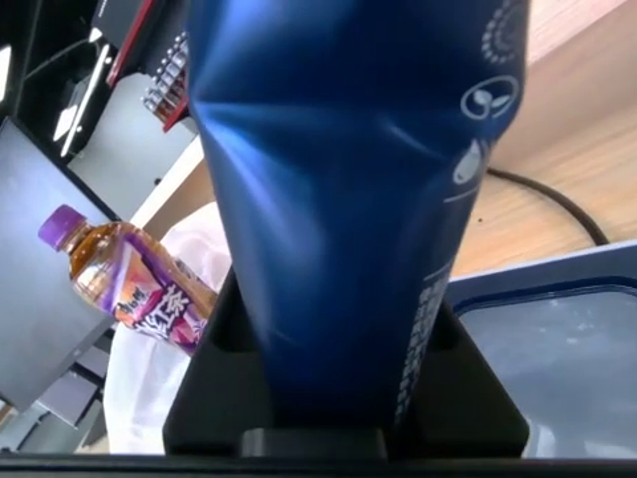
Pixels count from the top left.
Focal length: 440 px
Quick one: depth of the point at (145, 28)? That's 1.895 m.
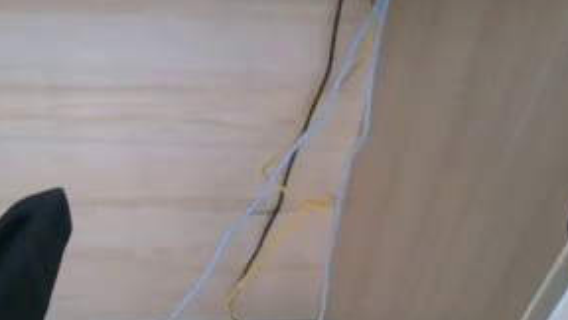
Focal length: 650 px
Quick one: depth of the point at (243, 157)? That's 0.918 m.
